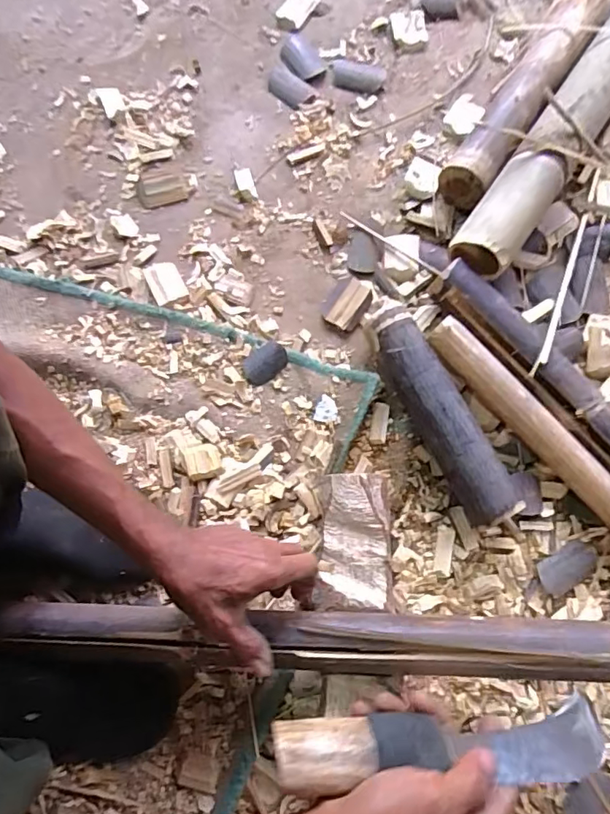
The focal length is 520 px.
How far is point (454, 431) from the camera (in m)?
0.556
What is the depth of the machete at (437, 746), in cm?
34.8
